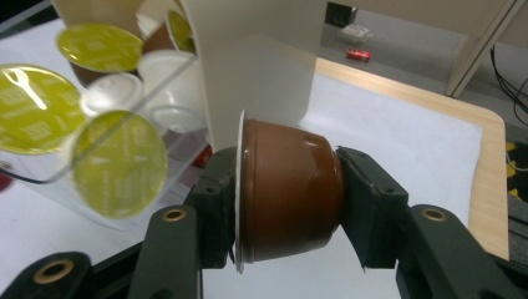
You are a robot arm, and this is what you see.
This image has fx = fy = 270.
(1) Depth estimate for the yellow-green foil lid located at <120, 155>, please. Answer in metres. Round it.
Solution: 0.13 metres
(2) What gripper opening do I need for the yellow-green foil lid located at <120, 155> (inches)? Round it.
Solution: 2 inches
